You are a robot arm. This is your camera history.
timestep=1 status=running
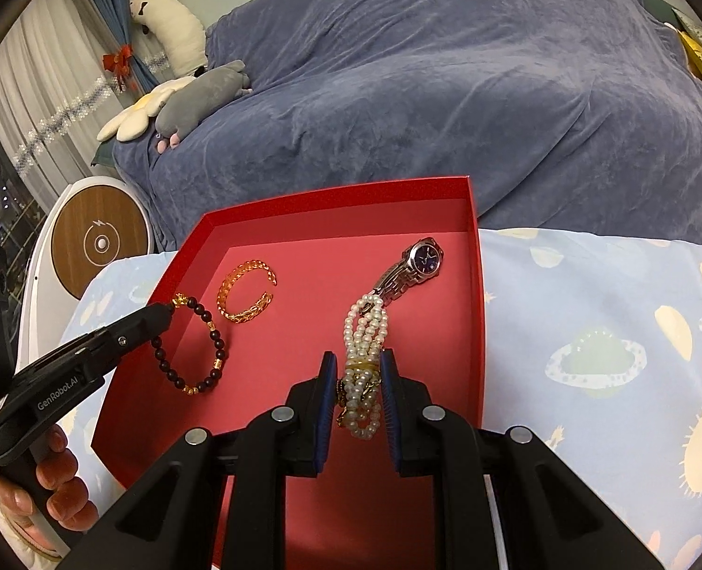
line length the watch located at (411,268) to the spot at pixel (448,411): 12 centimetres.
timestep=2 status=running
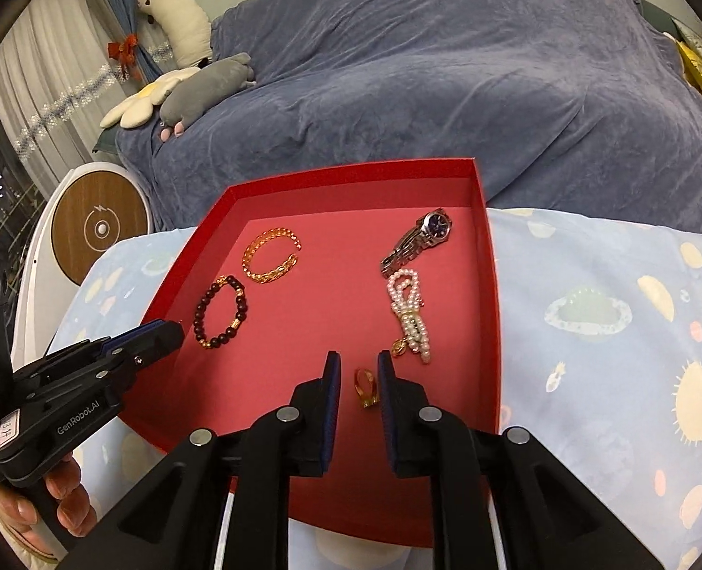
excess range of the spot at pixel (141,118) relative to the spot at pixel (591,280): 62 centimetres.
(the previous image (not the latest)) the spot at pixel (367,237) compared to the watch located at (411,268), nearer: The watch located at (411,268).
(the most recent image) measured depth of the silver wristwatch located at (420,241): 21 centimetres.
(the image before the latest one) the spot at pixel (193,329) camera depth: 23 centimetres.
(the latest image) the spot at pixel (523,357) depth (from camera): 14 centimetres.
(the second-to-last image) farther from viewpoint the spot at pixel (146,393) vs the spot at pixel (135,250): The spot at pixel (135,250).
